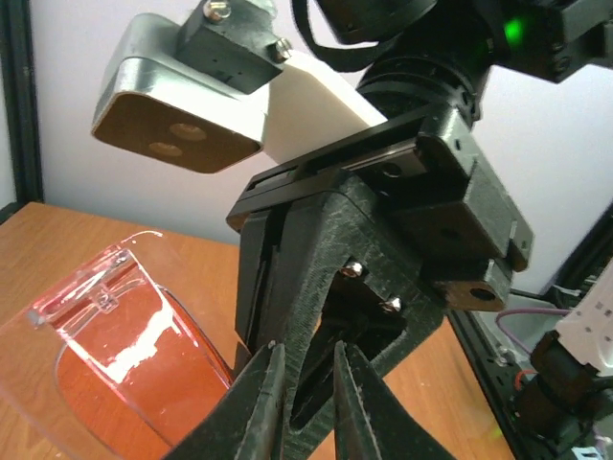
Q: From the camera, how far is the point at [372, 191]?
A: Approx. 11.2 centimeters.
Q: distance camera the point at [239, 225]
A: Approx. 15.4 centimeters.
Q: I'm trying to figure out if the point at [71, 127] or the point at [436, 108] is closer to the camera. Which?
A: The point at [436, 108].
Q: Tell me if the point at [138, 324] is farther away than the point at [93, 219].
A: No.
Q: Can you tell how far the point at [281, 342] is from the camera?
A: Approx. 10.1 centimeters.
